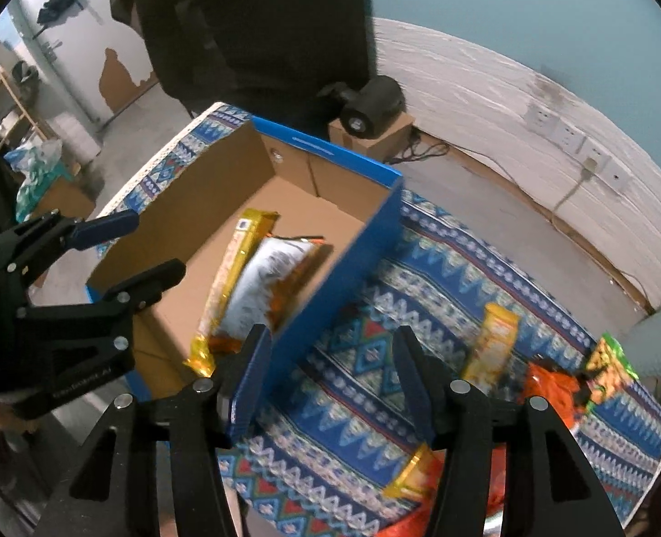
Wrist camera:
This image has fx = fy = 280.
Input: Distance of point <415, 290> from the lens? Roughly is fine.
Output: approx. 11 inches
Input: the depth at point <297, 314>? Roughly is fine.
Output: approx. 8 inches
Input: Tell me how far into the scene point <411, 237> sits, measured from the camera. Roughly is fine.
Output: approx. 13 inches
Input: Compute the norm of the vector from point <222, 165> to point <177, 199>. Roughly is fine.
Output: approx. 3 inches
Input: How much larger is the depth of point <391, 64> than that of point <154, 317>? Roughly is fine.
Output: approx. 15 inches
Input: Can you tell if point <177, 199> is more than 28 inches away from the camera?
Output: nope
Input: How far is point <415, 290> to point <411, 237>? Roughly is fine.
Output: approx. 3 inches
